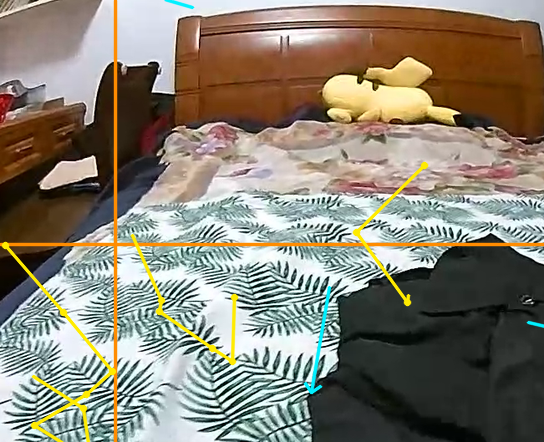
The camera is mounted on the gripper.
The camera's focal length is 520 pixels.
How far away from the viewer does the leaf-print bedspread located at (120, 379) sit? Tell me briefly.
Around 0.46 meters.
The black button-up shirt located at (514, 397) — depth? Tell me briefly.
Maybe 0.37 meters.
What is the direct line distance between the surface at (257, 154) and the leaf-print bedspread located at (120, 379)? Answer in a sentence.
The distance is about 1.12 meters.
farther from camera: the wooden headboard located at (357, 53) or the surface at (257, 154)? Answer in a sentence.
The more distant is the wooden headboard located at (357, 53).
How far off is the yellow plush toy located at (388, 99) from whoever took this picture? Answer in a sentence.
I'd say 1.71 meters.
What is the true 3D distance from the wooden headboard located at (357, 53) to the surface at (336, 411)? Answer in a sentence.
I'd say 1.70 meters.
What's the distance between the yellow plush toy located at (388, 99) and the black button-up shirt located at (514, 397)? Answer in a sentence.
It comes to 1.47 meters.
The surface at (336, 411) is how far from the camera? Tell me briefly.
Looks like 0.37 meters.
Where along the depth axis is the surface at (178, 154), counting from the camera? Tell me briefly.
Maybe 1.54 meters.
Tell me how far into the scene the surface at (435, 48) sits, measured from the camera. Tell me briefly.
1.85 meters or so.
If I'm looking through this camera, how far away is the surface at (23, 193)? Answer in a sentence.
That's 1.58 meters.
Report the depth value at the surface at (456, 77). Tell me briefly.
1.85 meters.
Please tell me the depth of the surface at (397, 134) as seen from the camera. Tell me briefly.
Looks like 1.60 meters.
